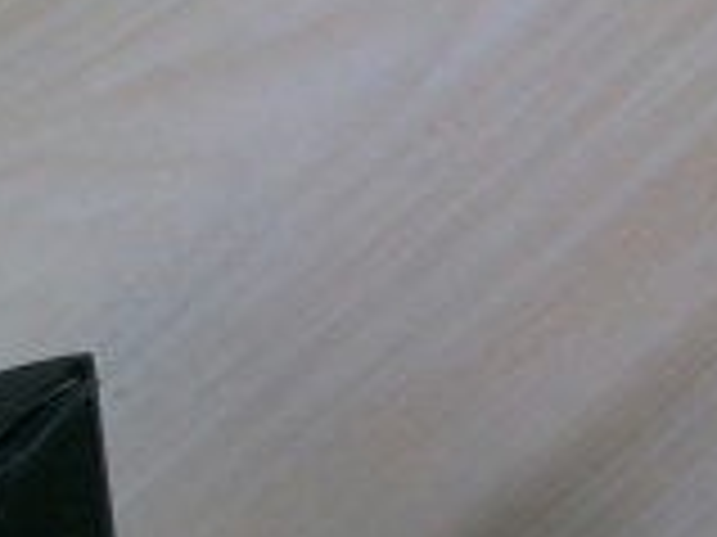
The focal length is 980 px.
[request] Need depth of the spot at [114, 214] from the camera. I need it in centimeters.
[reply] approximately 17.5 cm
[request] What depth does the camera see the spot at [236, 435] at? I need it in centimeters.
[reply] approximately 16.1 cm
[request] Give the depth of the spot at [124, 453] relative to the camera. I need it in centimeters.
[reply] approximately 16.1 cm
